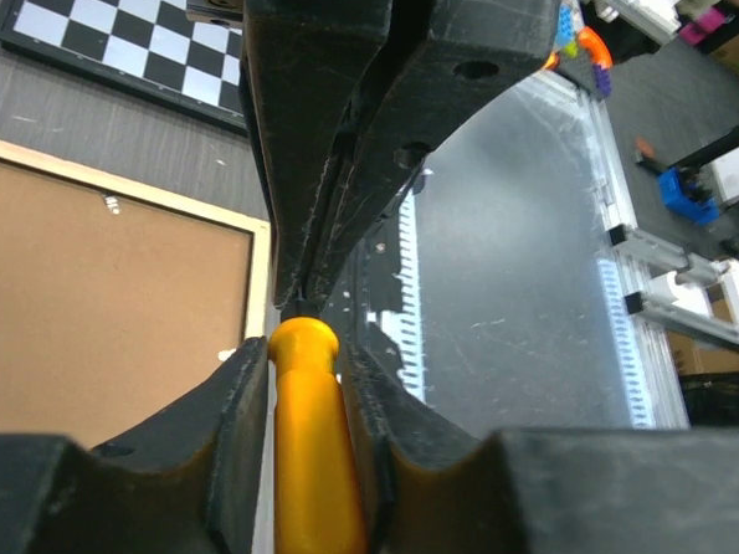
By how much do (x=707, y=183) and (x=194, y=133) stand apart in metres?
3.631

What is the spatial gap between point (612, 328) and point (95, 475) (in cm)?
81.5

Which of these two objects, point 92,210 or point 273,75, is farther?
point 92,210

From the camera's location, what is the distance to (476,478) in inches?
1.54

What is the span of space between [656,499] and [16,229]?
439mm

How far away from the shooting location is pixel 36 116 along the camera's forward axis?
42.0 cm

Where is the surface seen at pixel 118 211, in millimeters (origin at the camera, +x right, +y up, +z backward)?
(-206, 54, -421)

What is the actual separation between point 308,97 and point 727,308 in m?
1.055

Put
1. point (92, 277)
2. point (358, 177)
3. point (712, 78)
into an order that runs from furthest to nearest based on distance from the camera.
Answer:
1. point (712, 78)
2. point (92, 277)
3. point (358, 177)

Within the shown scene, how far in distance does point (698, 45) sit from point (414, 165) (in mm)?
5318

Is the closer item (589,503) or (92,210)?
(589,503)

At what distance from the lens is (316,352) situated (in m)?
0.131

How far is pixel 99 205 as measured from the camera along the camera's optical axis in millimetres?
414

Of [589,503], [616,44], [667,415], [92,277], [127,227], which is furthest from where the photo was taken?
[616,44]

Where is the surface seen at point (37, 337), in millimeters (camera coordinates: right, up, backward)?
(-233, -42, -351)

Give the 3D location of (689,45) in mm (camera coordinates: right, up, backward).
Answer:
(2584, 1884, -4668)

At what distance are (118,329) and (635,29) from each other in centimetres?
151.5

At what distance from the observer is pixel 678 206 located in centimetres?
329.4

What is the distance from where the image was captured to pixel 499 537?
35 millimetres

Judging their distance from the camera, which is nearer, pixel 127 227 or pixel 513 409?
pixel 127 227

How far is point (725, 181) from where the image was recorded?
333.1 cm

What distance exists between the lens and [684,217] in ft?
10.924

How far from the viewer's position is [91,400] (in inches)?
14.04
